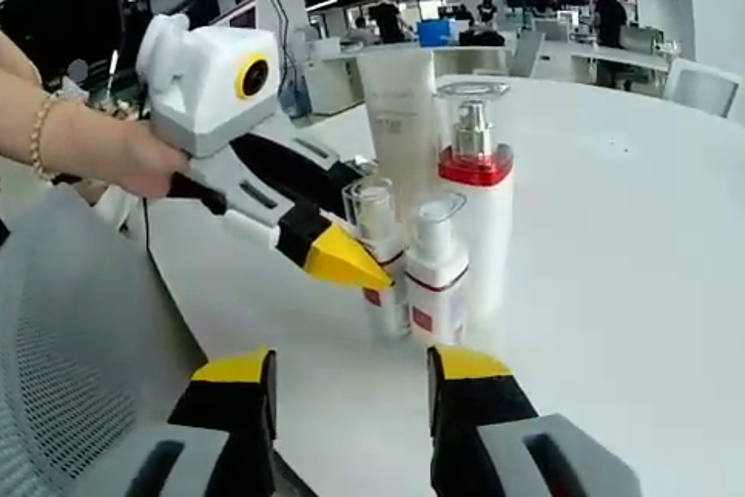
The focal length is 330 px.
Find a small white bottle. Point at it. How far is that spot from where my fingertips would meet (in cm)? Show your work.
Where the fingertips would meet: pixel (378, 341), depth ~ 12.8 cm
Small white bottle: pixel (437, 269), depth ~ 15.3 cm
Forward = object depth - fingertip depth = 15.3 - 12.8 = 2.5 cm
Right of the fingertips ~ 3.0 cm
Down from the fingertips ~ -2.6 cm
Distance = sqrt(forward**2 + right**2 + down**2) = sqrt(2.5**2 + 3.0**2 + (-2.6)**2) = 4.7 cm
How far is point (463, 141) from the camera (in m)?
0.16
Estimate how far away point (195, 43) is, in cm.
14.2
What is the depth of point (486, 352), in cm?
19.8
